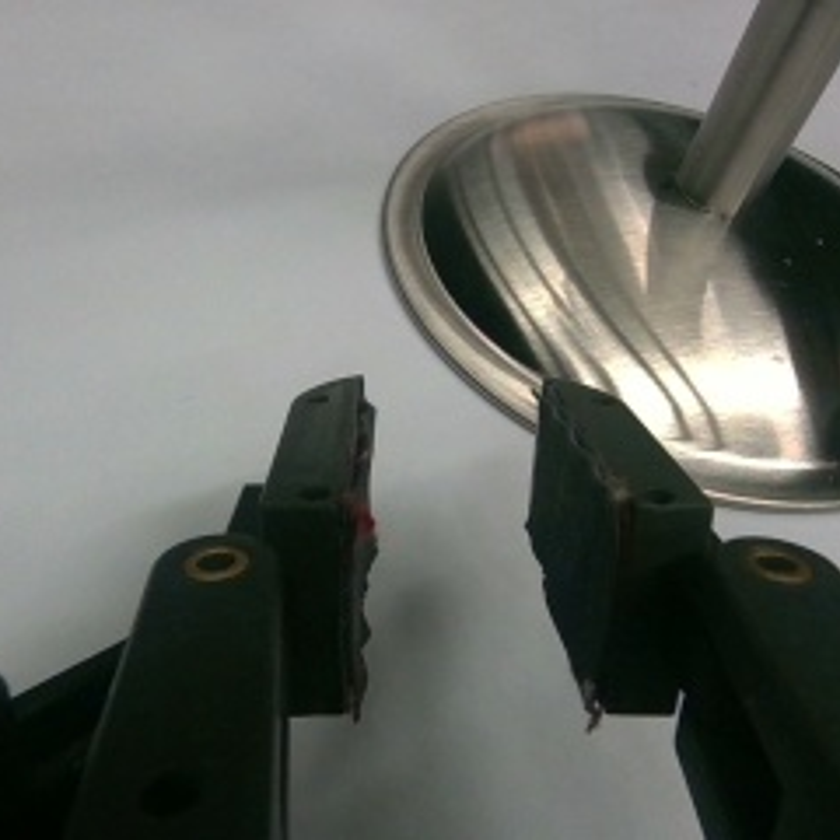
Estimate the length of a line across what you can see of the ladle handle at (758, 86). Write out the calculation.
Actual span ≈ 1.8 cm
Edges: (729, 69), (807, 115)
Span in pixels = √((807 − 729)² + (115 − 69)²) = 91 px
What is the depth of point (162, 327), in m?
0.156
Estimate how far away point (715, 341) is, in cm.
16.3
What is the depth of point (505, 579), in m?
0.128
